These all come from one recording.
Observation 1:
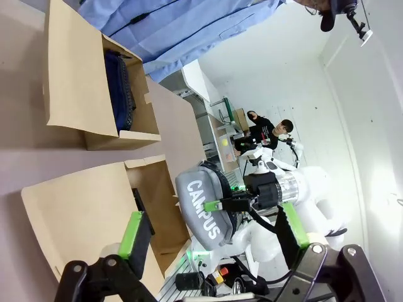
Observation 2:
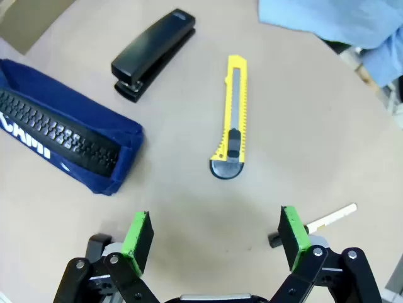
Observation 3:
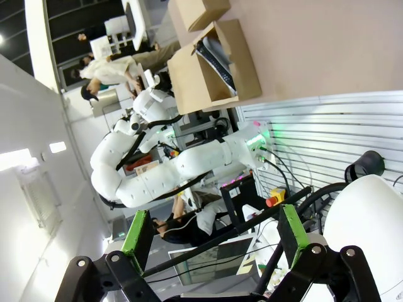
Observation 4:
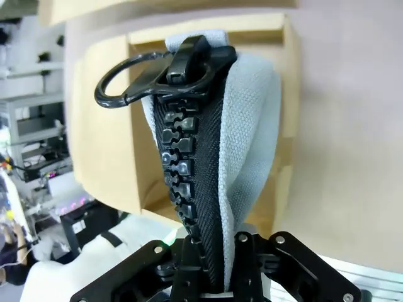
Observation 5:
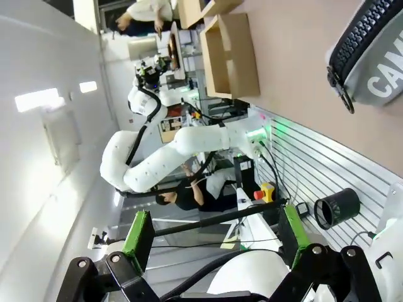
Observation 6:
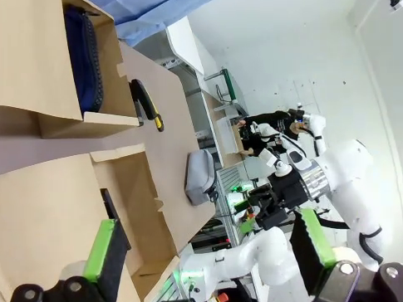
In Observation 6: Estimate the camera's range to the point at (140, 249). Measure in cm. 58.5 cm.
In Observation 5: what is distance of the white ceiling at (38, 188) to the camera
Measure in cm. 193.2 cm.
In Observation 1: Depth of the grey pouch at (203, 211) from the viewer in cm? 49.4 cm.
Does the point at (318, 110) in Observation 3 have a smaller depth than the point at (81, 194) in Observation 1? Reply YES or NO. NO.
